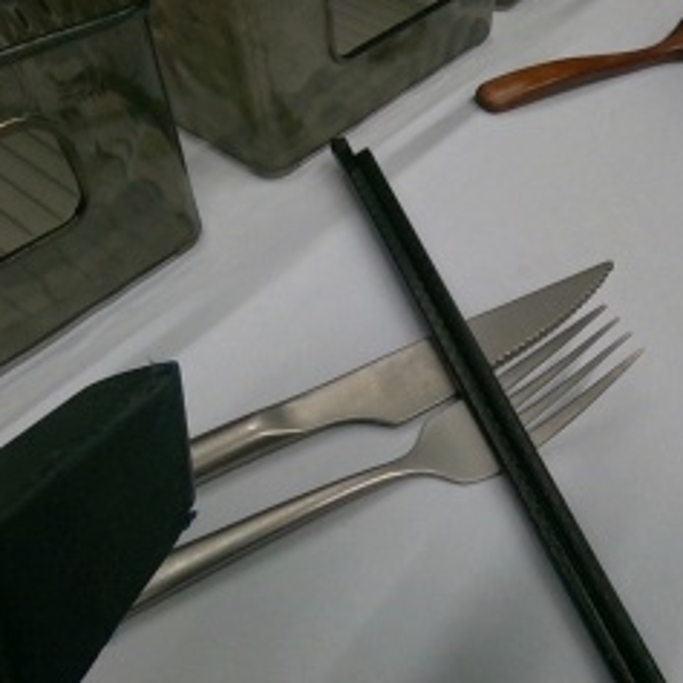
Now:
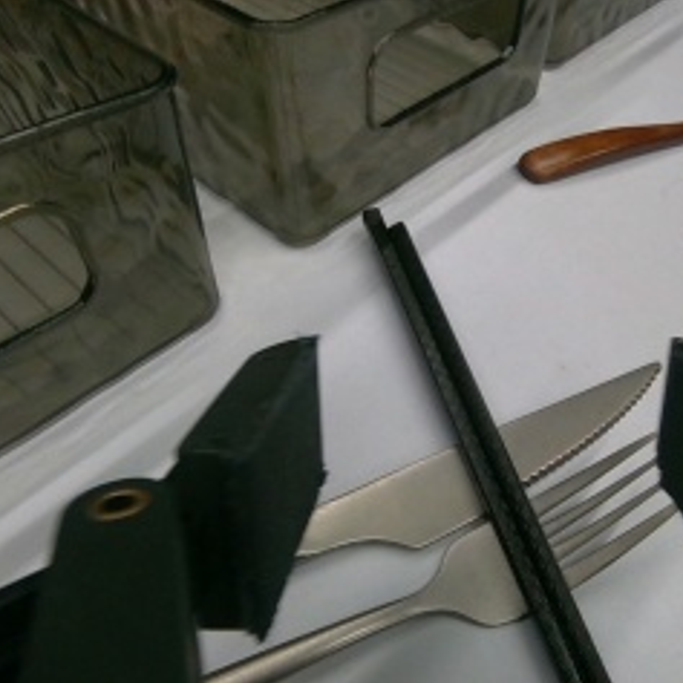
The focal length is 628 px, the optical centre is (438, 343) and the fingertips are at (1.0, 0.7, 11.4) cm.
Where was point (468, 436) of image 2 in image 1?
[440, 328]
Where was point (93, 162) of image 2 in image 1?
[78, 80]
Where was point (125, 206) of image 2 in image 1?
[110, 127]
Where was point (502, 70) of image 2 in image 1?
[454, 8]
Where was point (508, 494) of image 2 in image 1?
[478, 374]
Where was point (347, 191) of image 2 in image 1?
[313, 126]
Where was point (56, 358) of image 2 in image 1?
[51, 280]
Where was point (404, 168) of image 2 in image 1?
[368, 103]
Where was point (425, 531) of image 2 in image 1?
[403, 409]
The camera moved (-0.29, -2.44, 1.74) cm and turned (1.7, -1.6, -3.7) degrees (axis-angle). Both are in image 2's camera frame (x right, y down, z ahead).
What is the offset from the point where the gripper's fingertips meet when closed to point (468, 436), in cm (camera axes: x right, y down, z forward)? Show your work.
Same point in image 1: (440, 328)
Lens distortion: small
Without the rotation = (440, 328) rotated by (-1.7, 1.6, 3.7) degrees = (458, 347)
Disparity in y = 347 - 436 = -89 px
Pixels from centre = 347 - 343 = 4 px
Depth = (focal length · move down - pixels from centre · move ahead) / disparity = (628 · (-2.44) - 4 · 1.74) / (-89) = (-1532.32 - 6.96) / (-89) = -1539.28 / (-89) = 17.3 cm
Right of the camera = (x - centre x) · depth / focal length = (468 - 438) · 17.3 / 628 = 0.8 cm
Down from the camera = (y - centre y) · depth / focal length = (436 - 343) · 17.3 / 628 = 2.6 cm
Offset = (right, down, depth) - fingertips = (0.8, 2.6, 17.3) - (1.0, 0.7, 11.4) = (-0.2, 1.9, 5.9) cm
Between the fingers? no
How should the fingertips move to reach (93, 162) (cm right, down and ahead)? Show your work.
Same point in image 1: (78, 80)
Lens distortion: small
Without the rotation = (78, 80) rotated by (-1.7, 1.6, 3.7) degrees = (122, 84)
Disparity in y = 84 - 162 = -78 px
Pixels from centre = 84 - 343 = -259 px
Depth = (focal length · move down - pixels from centre · move ahead) / disparity = (628 · (-2.44) - (-259) · 1.74) / (-78) = (-1532.32 - (-450.66)) / (-78) = -1081.66 / (-78) = 13.9 cm
Right of the camera = (x - centre x) · depth / focal length = (93 - 438) · 13.9 / 628 = -7.6 cm
Down from the camera = (y - centre y) · depth / focal length = (162 - 343) · 13.9 / 628 = -4.0 cm
Offset = (right, down, depth) - fingertips = (-7.6, -4.0, 13.9) - (1.0, 0.7, 11.4) = (-8.6, -4.7, 2.5) cm
Between the fingers? no
